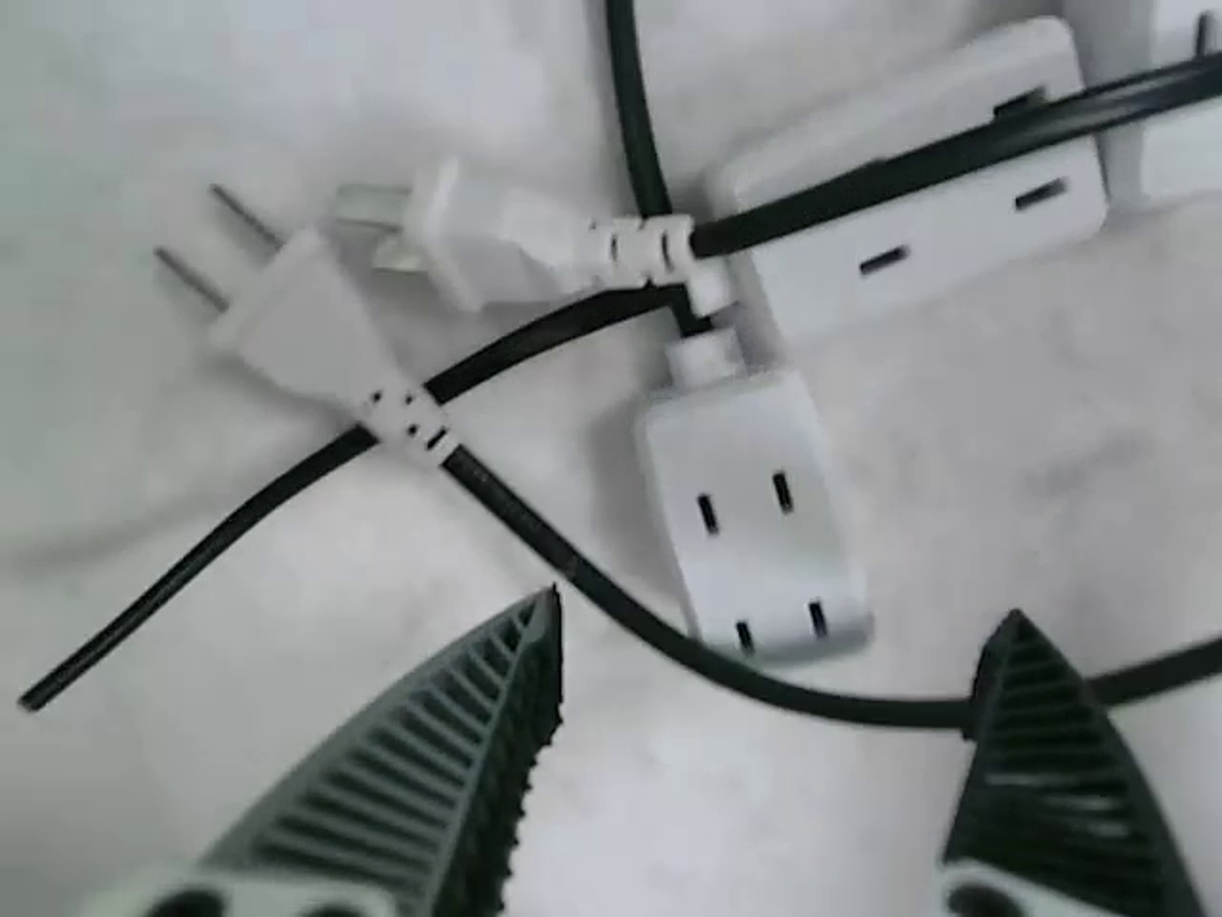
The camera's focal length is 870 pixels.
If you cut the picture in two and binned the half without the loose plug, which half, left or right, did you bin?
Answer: right
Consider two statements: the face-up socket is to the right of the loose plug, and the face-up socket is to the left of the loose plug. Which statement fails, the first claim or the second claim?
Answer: the second claim
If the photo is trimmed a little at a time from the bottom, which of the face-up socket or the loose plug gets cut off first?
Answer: the face-up socket
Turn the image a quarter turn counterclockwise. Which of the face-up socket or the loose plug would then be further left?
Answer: the loose plug
